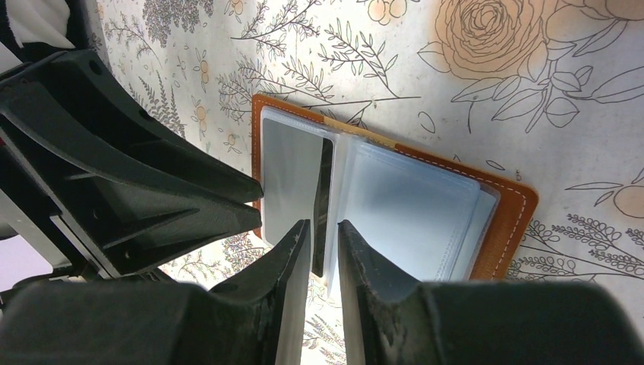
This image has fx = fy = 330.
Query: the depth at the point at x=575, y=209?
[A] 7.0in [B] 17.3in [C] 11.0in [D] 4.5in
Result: [D]
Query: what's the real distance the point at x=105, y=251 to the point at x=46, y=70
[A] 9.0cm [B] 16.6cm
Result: [A]
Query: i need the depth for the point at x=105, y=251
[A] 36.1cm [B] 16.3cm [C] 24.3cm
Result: [B]
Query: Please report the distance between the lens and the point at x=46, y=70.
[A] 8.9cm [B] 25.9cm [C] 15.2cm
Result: [C]
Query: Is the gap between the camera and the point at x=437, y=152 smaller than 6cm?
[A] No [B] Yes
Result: [A]
